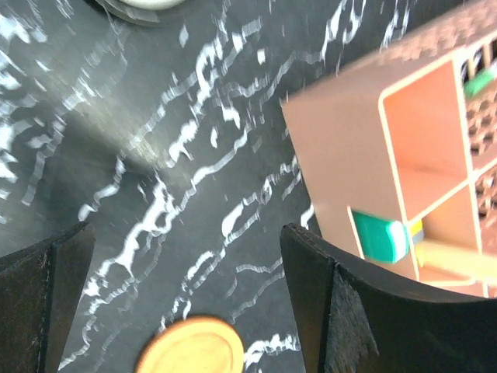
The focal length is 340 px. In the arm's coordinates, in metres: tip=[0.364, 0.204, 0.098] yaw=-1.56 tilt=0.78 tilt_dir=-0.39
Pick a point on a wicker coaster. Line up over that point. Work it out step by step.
Wicker coaster: at (198, 347)
Going straight down, the gripper lands at: (143, 196)
Error right in the picture: about 0.039 m
Error up in the picture: about -0.122 m
Picture right, in the arm's axes = (cos(yaw), sin(yaw)) = (cos(-1.56), sin(-1.56)) = (0.011, -1.000)
Picture up, in the arm's axes = (-sin(yaw), cos(yaw)) = (1.000, 0.011)
Move = error right * picture right + error up * picture up = 0.039 * (0.011, -1.000) + (-0.122) * (1.000, 0.011) = (-0.122, -0.040) m
Target = tip + move = (0.364, 0.204) + (-0.122, -0.040) = (0.242, 0.164) m
Distance to move = sqrt((-0.122)^2 + (-0.040)^2) = 0.128 m
Already lined up (within 0.02 m)? 0.128 >= 0.02, so no
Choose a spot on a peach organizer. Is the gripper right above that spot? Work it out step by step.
Peach organizer: at (413, 151)
Going straight down, the gripper lands at: (143, 196)
Error right in the picture: about 0.187 m
Error up in the picture: about 0.029 m
Picture right, in the arm's axes = (cos(yaw), sin(yaw)) = (cos(-1.56), sin(-1.56)) = (0.011, -1.000)
Picture up, in the arm's axes = (-sin(yaw), cos(yaw)) = (1.000, 0.011)
Move = error right * picture right + error up * picture up = 0.187 * (0.011, -1.000) + 0.029 * (1.000, 0.011) = (0.031, -0.187) m
Target = tip + move = (0.364, 0.204) + (0.031, -0.187) = (0.395, 0.017) m
Distance to move = sqrt(0.031^2 + (-0.187)^2) = 0.190 m
Lined up (within 0.02 m)? 0.190 >= 0.02, so no
